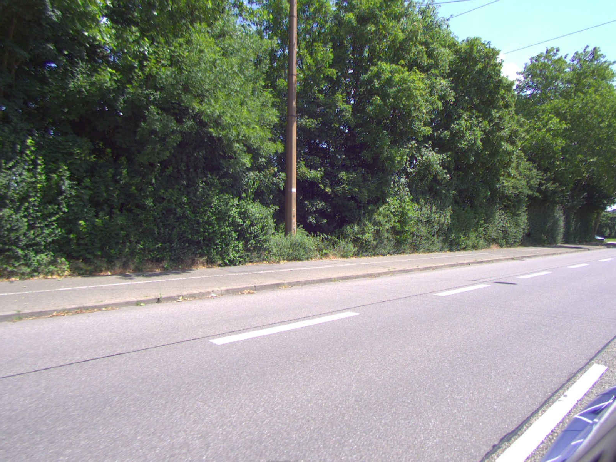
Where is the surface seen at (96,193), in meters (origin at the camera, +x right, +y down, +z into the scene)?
(-5.97, -1.01, 10.36)

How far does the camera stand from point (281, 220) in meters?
19.1

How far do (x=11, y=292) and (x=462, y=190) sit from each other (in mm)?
24989

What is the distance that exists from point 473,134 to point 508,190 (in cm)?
689

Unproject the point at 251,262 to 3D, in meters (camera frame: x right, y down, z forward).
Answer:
(-2.06, 1.12, 13.87)

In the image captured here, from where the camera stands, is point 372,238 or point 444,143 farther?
point 444,143

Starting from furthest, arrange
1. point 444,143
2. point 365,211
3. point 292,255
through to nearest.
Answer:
point 444,143 > point 365,211 > point 292,255

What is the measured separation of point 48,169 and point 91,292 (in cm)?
404

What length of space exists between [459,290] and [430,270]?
511 cm

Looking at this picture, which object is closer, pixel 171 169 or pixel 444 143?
pixel 171 169

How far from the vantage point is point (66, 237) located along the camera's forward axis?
32.6ft

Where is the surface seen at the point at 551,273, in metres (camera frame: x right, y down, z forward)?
(8.42, 1.43, 13.95)

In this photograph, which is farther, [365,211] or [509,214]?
[509,214]

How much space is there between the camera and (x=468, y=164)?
2703 centimetres

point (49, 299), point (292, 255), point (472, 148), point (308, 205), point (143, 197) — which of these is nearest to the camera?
point (49, 299)

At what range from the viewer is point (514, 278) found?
12357 mm

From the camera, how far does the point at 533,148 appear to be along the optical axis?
3616 centimetres

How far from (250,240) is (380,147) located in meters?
9.15

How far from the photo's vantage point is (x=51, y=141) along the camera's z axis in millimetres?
9783

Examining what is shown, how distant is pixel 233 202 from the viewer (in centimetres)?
1338

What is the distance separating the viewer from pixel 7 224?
8755 mm

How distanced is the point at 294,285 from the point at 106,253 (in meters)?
5.47

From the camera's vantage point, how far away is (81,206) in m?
10.2
